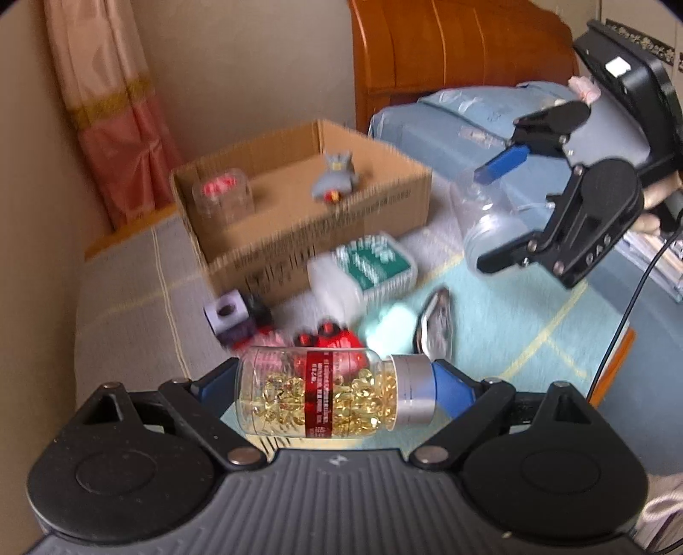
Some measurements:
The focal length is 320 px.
How far would I have to move to get from the point at (448, 139) to the point at (287, 183) in a straight line? [cm] Answer: About 61.8cm
Find how much deeper the point at (569, 302) is than the point at (299, 432) in this image. [cm] Answer: About 16.6cm
Distance from the point at (569, 302) to the point at (367, 246)? [cm] Answer: About 23.1cm
Guess how far the point at (448, 139) is from the lens. [cm] Answer: About 81.8cm
